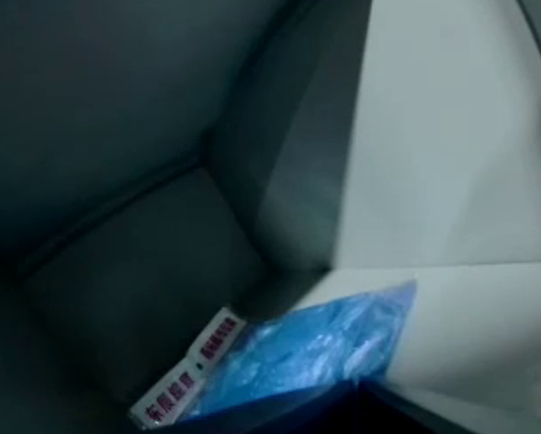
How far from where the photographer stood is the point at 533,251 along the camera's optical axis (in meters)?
0.104

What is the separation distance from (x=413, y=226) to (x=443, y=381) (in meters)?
0.113

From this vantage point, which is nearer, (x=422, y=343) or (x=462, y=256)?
(x=422, y=343)

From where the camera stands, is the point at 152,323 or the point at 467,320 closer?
the point at 467,320

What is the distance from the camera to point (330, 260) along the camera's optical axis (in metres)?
0.287

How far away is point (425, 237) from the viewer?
0.169 meters

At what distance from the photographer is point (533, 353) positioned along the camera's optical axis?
0.067m

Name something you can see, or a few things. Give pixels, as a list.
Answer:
- packet (305, 346)

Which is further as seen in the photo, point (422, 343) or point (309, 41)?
point (309, 41)

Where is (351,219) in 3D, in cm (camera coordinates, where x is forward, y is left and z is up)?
(22.4, -6.9, -0.1)

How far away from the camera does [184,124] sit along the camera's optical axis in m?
0.273

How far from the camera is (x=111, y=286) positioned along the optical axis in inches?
13.57

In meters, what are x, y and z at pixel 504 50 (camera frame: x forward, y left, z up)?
(0.080, -0.096, 0.081)

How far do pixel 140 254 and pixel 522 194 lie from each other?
412 mm

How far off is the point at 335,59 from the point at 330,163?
79 mm

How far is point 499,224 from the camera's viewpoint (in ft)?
0.384

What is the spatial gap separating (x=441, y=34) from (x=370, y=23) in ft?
0.137

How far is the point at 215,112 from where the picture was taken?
0.289 meters
